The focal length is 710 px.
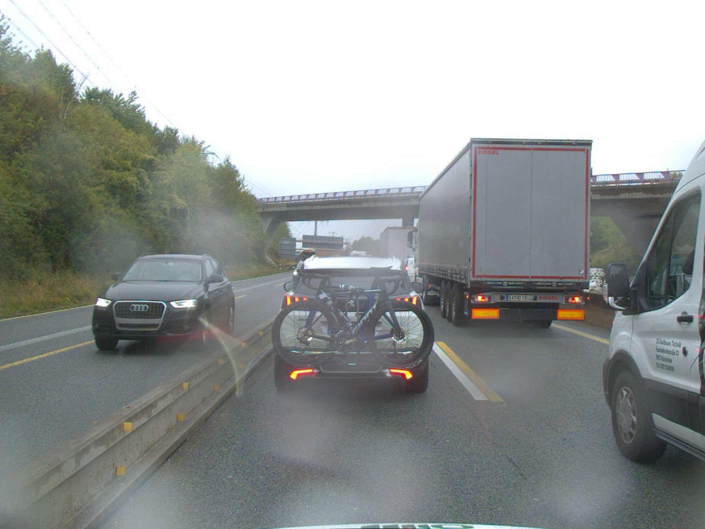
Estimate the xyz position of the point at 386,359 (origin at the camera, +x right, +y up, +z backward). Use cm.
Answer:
(34, -91, -711)

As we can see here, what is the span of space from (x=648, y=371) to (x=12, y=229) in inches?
1025

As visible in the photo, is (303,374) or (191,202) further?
(191,202)

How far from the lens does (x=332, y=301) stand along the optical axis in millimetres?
7371

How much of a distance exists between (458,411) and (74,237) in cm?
2896

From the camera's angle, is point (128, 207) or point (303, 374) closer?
point (303, 374)

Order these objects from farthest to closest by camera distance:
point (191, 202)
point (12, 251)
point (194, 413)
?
point (191, 202) → point (12, 251) → point (194, 413)

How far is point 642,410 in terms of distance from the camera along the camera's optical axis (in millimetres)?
5404

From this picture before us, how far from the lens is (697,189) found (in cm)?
471

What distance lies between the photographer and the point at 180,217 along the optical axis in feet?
156

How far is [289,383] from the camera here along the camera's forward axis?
7093 mm

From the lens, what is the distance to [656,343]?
523cm

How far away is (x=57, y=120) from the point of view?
3619cm

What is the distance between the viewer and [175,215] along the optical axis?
154 feet

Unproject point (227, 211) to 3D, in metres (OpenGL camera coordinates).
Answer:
(-12.97, 5.22, -74.43)

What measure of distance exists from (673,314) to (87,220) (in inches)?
1311

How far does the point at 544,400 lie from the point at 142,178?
1598 inches

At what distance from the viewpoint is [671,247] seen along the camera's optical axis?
207 inches

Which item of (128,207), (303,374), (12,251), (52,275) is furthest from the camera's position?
(128,207)

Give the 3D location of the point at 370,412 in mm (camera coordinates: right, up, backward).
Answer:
(178, -1389, -7016)

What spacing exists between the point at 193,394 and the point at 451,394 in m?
3.26

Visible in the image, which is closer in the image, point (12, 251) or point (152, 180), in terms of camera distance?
point (12, 251)

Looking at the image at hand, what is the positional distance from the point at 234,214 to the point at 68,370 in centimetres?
6576
